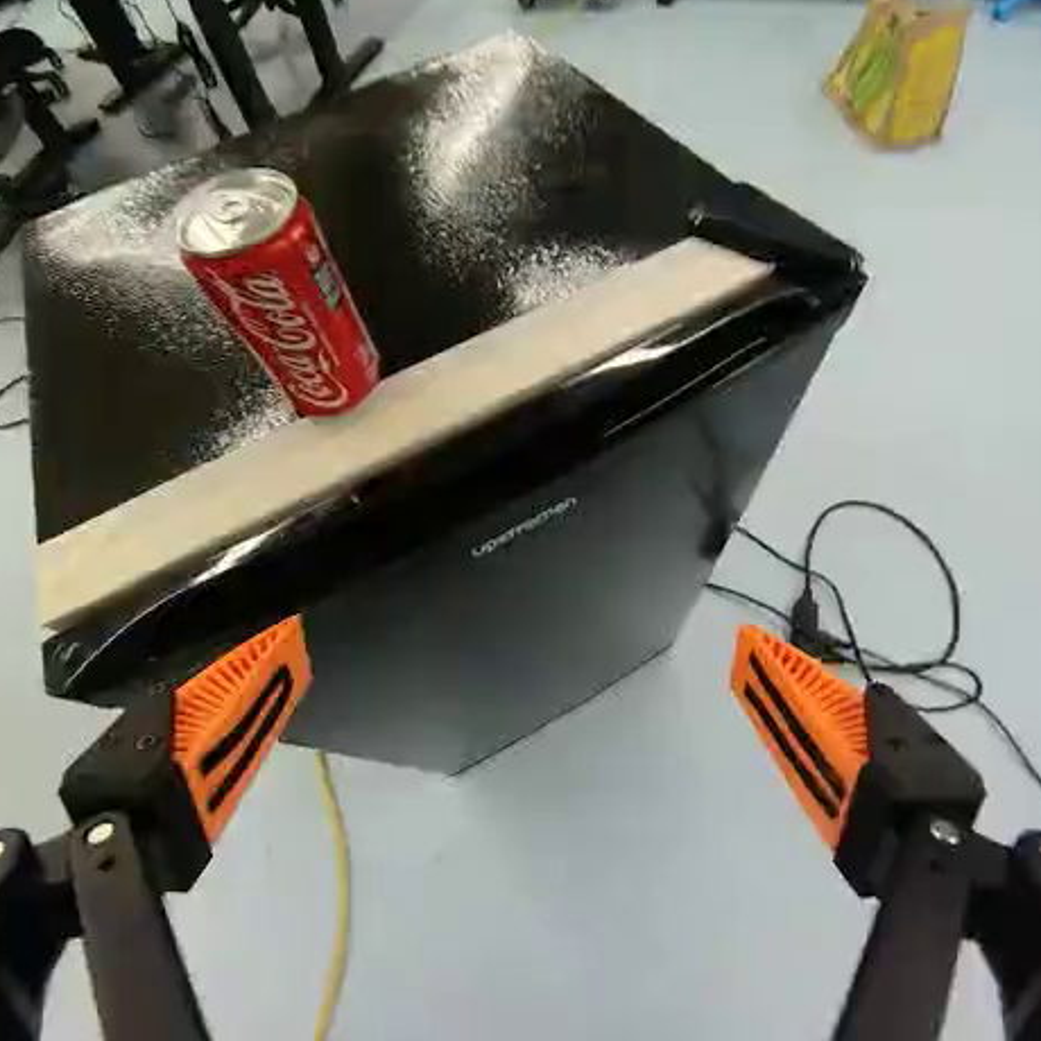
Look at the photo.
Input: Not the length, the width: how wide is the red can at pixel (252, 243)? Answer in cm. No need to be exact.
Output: around 5 cm
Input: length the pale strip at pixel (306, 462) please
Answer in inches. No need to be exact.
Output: around 17 in
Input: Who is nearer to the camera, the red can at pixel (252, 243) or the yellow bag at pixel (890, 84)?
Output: the red can
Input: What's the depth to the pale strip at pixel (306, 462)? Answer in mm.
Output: around 286 mm
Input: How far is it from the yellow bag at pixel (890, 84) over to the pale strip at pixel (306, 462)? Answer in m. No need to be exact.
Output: around 2.17 m
